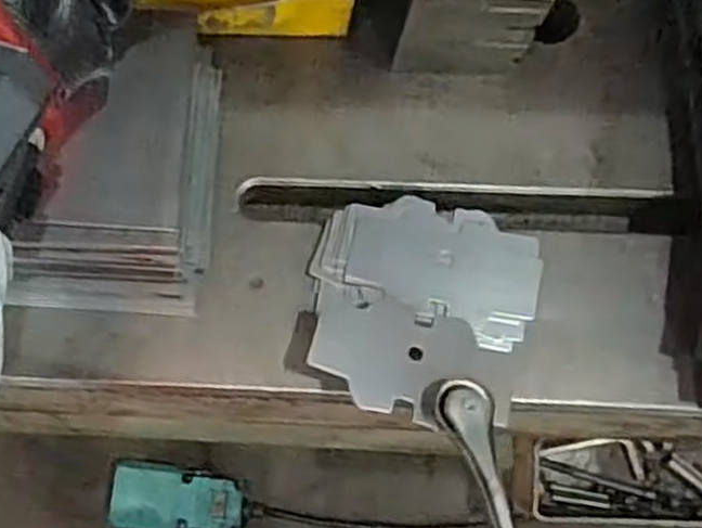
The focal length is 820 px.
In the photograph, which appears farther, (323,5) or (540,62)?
(540,62)

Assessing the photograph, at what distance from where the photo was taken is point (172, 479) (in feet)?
3.83

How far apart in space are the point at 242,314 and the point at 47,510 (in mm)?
938

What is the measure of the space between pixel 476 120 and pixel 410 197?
0.07 metres

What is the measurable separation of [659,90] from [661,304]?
0.13 m

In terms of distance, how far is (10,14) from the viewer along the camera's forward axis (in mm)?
291

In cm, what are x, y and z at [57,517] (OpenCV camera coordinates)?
(-47.1, 40.7, 122.7)

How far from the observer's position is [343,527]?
125.0 centimetres

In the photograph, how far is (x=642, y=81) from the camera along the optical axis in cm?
54.4

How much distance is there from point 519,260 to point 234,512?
0.87 m

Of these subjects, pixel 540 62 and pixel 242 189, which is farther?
pixel 540 62

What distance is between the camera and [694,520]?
2.425 feet

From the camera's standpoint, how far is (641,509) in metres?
0.73

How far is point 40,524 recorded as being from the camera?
122.0cm

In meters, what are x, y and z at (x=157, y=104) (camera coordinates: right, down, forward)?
(-0.100, -0.080, 0.410)

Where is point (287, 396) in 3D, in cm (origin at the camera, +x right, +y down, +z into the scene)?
(-3.9, 7.7, 46.8)

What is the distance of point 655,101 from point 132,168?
12.83 inches

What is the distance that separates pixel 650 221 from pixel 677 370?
0.11 m

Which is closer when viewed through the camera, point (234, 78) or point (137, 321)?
point (137, 321)

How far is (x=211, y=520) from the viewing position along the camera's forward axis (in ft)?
3.91

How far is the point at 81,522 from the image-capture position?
4.066 ft
